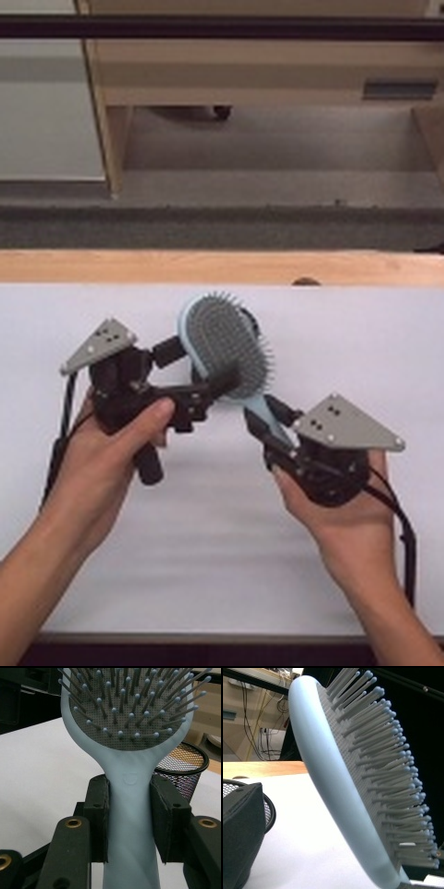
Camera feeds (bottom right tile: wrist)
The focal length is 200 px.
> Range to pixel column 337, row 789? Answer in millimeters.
79 mm
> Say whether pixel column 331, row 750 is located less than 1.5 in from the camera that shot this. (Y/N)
N
